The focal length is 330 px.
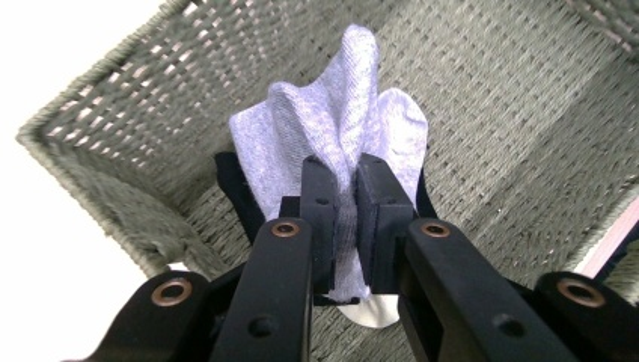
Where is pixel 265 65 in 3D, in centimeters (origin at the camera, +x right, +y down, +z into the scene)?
(-4.6, -9.9, 28.1)

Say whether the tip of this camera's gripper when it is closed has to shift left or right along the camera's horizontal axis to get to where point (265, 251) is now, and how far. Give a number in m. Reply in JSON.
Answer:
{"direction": "left", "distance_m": 0.021}

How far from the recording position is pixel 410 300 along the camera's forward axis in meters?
0.08

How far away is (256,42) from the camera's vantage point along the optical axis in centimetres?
24.8

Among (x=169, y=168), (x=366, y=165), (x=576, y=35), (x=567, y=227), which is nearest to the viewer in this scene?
(x=366, y=165)

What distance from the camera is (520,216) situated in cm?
26.5

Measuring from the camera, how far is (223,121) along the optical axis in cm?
27.7

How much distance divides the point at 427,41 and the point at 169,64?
21.7 cm

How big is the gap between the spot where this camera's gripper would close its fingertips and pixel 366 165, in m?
0.01

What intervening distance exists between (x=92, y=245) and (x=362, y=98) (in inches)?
10.23

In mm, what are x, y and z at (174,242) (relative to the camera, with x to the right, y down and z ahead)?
(-84, 35, 189)

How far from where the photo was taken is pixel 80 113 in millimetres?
174

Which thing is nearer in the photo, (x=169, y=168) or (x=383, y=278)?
(x=383, y=278)

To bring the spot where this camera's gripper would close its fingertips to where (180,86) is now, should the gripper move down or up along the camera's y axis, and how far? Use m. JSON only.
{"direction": "up", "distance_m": 0.065}

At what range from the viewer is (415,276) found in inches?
3.08

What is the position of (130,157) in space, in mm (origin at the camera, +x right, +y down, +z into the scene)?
(-134, -17, 230)

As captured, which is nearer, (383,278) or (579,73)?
(383,278)

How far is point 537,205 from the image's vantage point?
26.6 centimetres

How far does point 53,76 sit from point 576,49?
1.534 feet

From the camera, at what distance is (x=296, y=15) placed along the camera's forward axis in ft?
0.86

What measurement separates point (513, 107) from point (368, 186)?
0.25m

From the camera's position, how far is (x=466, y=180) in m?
0.27

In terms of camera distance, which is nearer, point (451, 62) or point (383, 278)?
point (383, 278)

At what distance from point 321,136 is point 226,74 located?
0.543 feet

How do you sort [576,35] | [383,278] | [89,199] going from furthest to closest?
[576,35] → [89,199] → [383,278]

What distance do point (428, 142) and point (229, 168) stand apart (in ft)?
0.54

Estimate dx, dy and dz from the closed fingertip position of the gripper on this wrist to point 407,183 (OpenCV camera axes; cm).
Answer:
(5.5, 0.0, 13.1)
